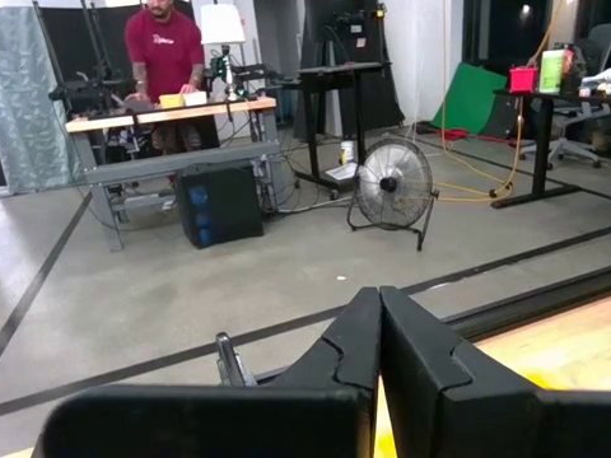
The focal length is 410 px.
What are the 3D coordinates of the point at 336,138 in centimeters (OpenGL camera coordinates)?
(33.3, 95.2, -430.8)

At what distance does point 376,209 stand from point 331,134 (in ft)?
7.332

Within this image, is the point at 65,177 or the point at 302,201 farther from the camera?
the point at 65,177

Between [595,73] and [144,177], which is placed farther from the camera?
[595,73]

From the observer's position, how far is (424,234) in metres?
2.340

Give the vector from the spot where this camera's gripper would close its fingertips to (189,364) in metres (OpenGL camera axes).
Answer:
(-0.465, -0.503, -1.510)

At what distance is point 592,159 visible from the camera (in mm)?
3255

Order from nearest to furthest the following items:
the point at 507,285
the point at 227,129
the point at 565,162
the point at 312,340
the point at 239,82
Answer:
the point at 312,340, the point at 507,285, the point at 239,82, the point at 227,129, the point at 565,162

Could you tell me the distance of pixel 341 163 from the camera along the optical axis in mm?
3518

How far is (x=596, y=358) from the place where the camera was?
0.303 metres

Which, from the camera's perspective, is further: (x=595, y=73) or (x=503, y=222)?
(x=595, y=73)

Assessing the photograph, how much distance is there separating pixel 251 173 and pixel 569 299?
89.70 inches

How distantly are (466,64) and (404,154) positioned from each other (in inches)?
112.39

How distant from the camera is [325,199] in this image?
3.173 meters

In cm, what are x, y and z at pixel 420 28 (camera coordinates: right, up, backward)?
(126.0, 219.0, -441.2)

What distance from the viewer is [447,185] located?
3.153 meters

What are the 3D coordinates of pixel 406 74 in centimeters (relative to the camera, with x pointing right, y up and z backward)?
(117.5, 179.1, -469.7)

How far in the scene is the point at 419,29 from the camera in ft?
14.513

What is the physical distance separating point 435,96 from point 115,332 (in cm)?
414.5

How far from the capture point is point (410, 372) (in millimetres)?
71

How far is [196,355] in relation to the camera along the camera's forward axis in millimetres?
1669

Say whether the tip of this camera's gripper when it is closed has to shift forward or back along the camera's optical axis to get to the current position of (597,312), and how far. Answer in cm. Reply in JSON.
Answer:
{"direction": "forward", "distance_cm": 24.4}

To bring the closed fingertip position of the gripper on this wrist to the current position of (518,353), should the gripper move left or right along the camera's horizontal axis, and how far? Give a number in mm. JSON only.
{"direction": "right", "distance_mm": 155}

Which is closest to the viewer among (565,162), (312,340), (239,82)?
(312,340)

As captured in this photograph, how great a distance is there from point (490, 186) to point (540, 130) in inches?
22.98

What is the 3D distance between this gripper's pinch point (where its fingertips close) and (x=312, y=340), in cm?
160.1

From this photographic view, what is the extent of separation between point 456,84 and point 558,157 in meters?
1.528
